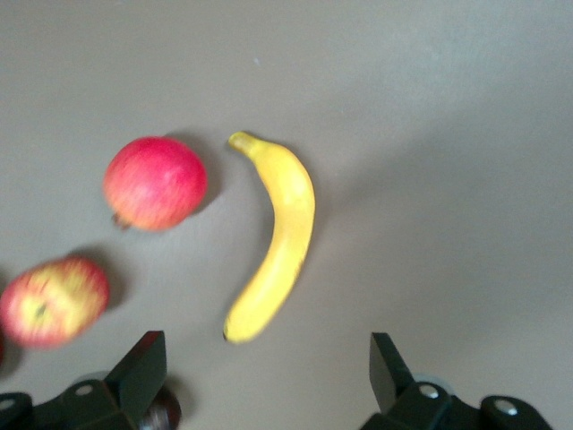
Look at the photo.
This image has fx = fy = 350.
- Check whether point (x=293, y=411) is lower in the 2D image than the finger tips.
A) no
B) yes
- B)
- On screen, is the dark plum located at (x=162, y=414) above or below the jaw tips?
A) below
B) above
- A)
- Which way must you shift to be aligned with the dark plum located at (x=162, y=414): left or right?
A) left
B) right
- A)
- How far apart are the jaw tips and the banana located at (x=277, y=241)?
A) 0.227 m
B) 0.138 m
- B)
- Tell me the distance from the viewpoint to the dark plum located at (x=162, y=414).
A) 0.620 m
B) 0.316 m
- B)
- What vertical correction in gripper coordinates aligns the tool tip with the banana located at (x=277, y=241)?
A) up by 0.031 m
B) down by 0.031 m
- A)
